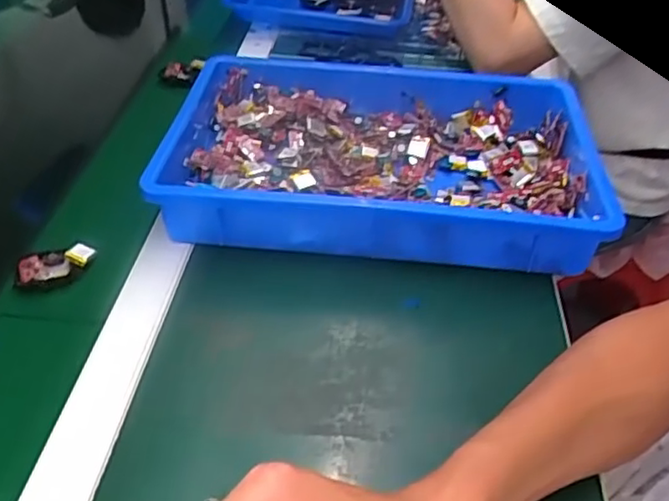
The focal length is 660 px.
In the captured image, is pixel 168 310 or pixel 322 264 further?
pixel 322 264

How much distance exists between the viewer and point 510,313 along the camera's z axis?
0.505 meters

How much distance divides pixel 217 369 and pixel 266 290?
92 millimetres

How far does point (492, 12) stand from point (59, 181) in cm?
90.2

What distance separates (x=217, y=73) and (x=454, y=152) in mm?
256

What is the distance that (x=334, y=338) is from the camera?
1.570ft

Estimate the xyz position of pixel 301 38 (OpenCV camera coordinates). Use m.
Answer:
(-0.042, -0.272, 0.847)

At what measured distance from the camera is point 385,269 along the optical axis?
21.16 inches

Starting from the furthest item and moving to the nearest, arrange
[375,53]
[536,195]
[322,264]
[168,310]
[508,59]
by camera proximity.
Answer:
1. [375,53]
2. [508,59]
3. [536,195]
4. [322,264]
5. [168,310]

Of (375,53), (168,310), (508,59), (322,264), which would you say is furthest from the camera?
(375,53)

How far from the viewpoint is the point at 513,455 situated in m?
0.335

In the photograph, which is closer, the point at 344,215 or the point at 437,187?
the point at 344,215

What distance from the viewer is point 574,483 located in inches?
14.70

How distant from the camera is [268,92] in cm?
66.5

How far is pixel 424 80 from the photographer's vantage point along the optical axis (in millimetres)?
676

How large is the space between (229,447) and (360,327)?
0.133 meters

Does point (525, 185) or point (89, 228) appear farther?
point (525, 185)

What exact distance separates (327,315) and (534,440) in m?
0.198

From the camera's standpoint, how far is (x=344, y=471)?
400 millimetres

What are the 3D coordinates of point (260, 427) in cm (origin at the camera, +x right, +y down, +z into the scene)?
(-4.7, 11.2, 41.8)

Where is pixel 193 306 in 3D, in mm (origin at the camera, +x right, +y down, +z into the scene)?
(-105, 41, 492)

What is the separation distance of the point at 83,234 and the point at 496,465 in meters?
0.382

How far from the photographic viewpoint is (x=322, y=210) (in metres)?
0.505
